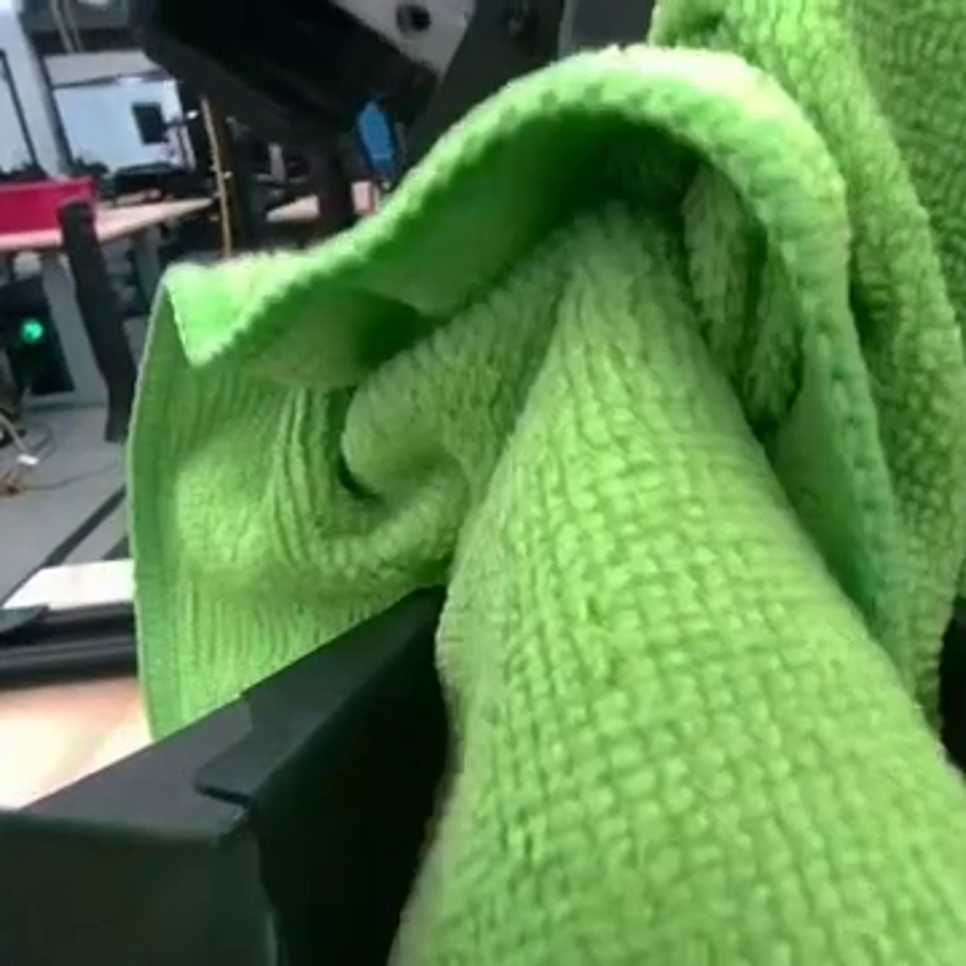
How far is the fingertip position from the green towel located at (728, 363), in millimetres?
About 42mm straight-line.
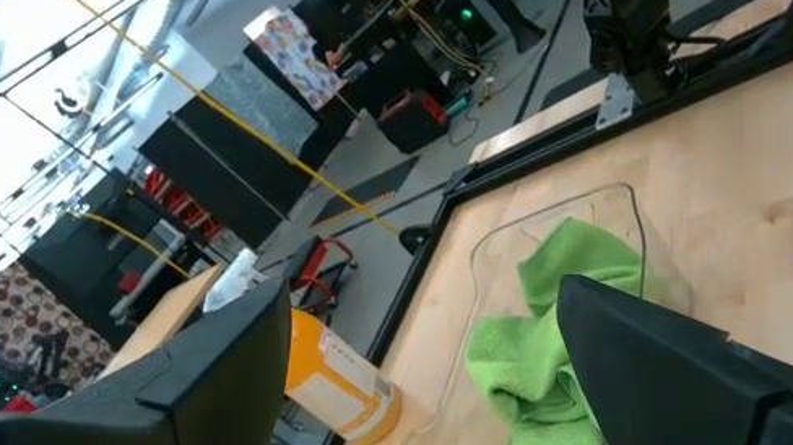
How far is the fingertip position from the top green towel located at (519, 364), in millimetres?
About 337mm straight-line.
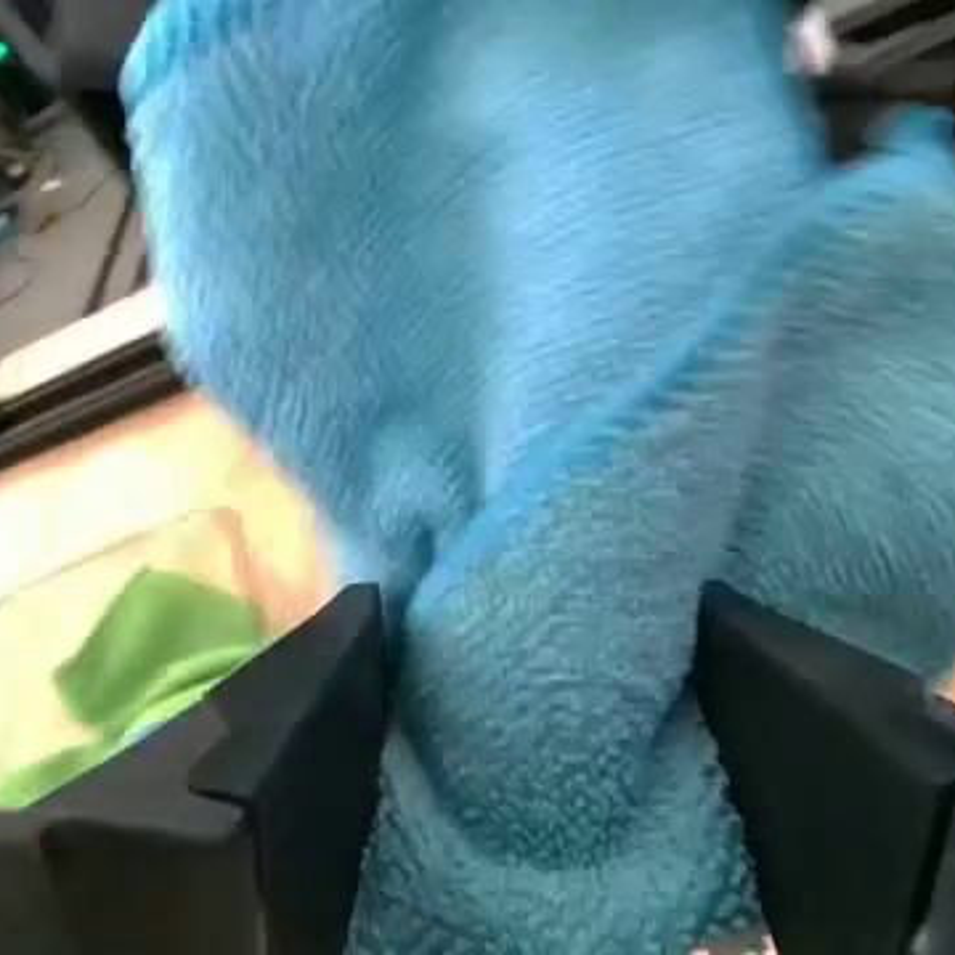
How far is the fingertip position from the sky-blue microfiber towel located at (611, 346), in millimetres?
About 39mm straight-line.
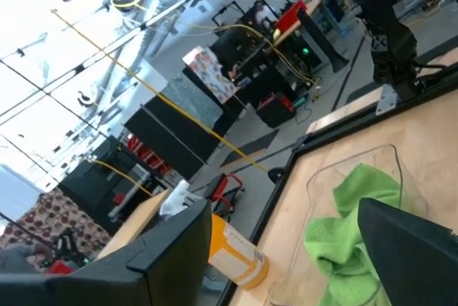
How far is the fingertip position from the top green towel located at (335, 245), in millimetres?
About 331mm straight-line.
